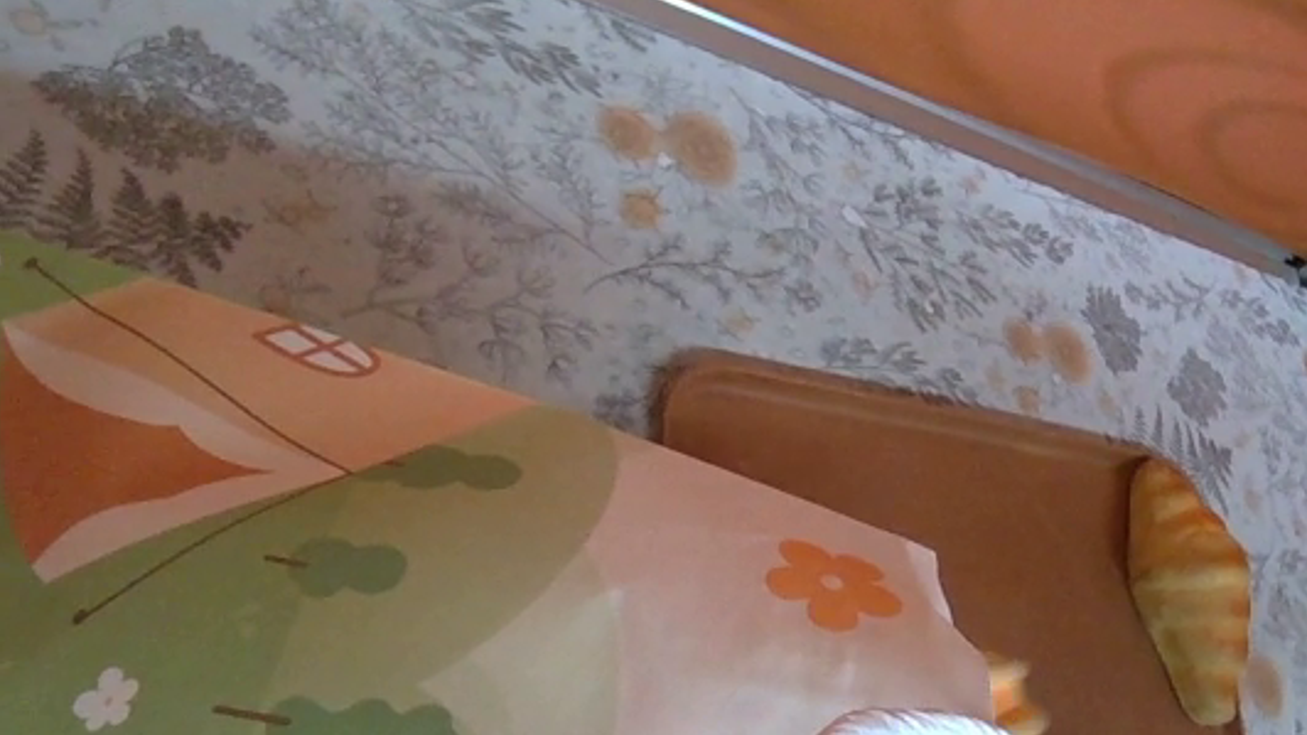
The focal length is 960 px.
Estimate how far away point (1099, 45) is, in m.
0.580
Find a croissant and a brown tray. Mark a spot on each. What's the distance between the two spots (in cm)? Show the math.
Croissant: pixel (1187, 591), depth ~ 52.3 cm
Brown tray: pixel (974, 512), depth ~ 49.8 cm
Offset in the image plane ~ 13.0 cm
Depth offset = 52.3 - 49.8 = 2.5 cm
Distance = sqrt(offset in the image plane**2 + depth offset**2) = sqrt(13.0**2 + 2.5**2) = 13.2 cm
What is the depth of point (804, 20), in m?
0.535
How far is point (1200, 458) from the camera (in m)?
0.641
